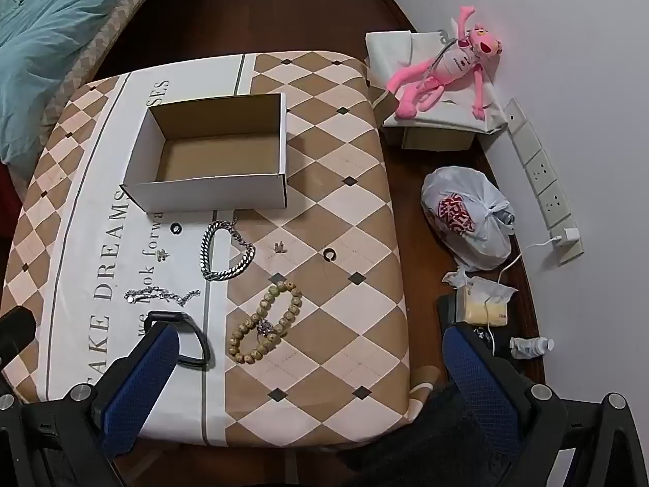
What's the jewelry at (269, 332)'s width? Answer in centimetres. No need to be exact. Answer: My estimate is 4cm.
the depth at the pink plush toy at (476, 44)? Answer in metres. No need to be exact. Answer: Maybe 0.64m.
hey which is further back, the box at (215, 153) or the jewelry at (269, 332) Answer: Looks like the box.
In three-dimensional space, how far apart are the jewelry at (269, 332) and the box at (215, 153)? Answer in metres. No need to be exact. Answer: That's roughly 0.24m.
